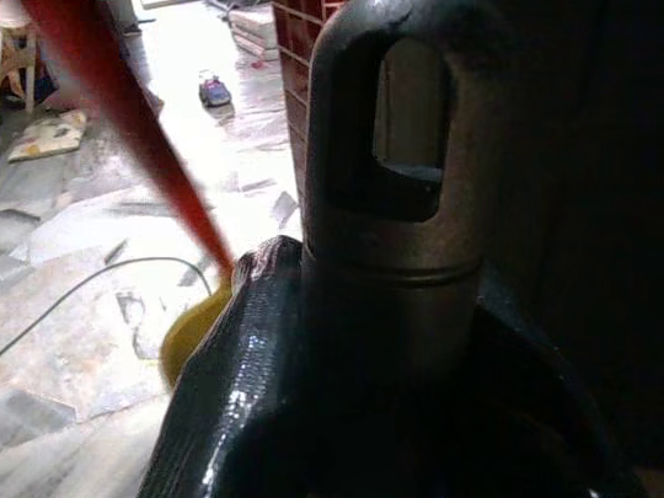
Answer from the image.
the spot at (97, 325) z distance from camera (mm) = 1151
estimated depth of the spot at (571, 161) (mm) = 531
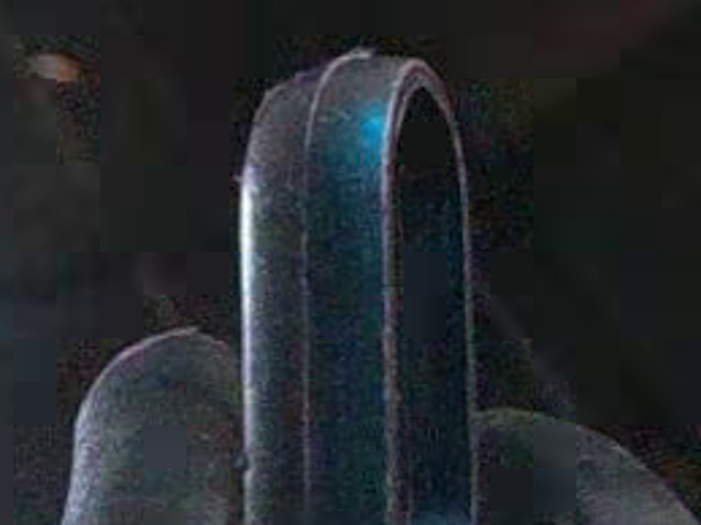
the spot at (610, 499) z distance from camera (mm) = 77
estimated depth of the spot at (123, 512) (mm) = 68
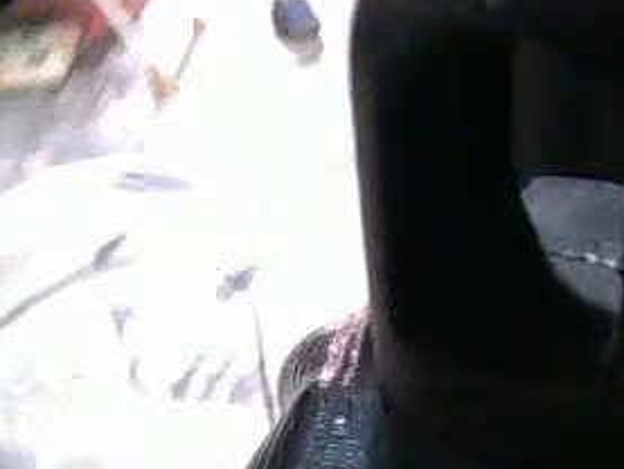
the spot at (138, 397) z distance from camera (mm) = 1306
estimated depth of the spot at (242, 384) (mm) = 1297
